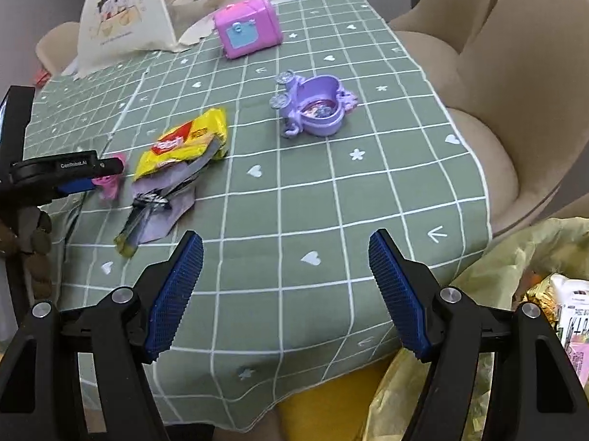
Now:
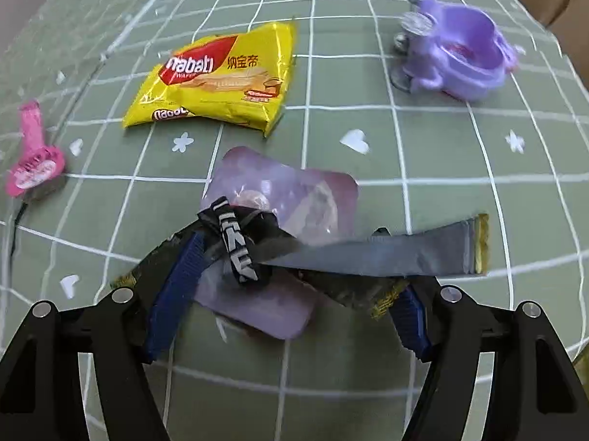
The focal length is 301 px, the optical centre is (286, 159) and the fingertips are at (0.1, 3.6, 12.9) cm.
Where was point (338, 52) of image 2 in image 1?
[252, 120]
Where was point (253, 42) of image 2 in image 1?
[203, 122]
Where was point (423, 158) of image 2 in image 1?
[292, 174]
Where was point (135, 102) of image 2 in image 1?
[140, 165]
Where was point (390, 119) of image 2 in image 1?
[275, 156]
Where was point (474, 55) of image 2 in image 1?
[335, 104]
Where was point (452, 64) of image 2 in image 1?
[304, 119]
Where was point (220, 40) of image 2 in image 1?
[184, 125]
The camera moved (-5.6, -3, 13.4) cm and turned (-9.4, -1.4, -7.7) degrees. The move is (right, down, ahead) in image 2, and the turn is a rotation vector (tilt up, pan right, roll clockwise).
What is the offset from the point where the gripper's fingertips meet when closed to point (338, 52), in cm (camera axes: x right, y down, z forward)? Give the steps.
Same point in image 1: (252, 120)
Lens distortion: small
Corrected for the turn = (252, 120) rotated by (9.4, 1.4, 7.7) degrees = (267, 65)
Parallax in x = 267 − 338 = -71 px
Pixels from centre = 267 − 286 = -19 px
Depth = (focal length × move right − pixels from centre × move ahead) / parallax = (301 × (-5.6) − (-19) × 13.4) / (-71) = (-1685.6 − (-254.6)) / (-71) = -1431 / (-71) = 20.2 cm
Right of the camera ≈ 3.7 cm
Down from the camera ≈ -7.7 cm
From the fingertips = (right, down, depth) − fingertips = (3.7, -7.7, 20.2) − (0.1, 3.6, 12.9) = (3.6, -11.3, 7.3) cm
Between the fingers? no
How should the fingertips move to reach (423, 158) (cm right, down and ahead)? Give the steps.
Same point in image 1: (292, 174)
Lens distortion: too large to triangulate
Depth by eye ≈ 14.2 cm
Right of the camera ≈ 7.0 cm
Down from the camera ≈ -0.1 cm
From the fingertips = (right, down, depth) − fingertips = (7.0, -0.1, 14.2) − (0.1, 3.6, 12.9) = (6.9, -3.7, 1.3) cm
Between the fingers? no
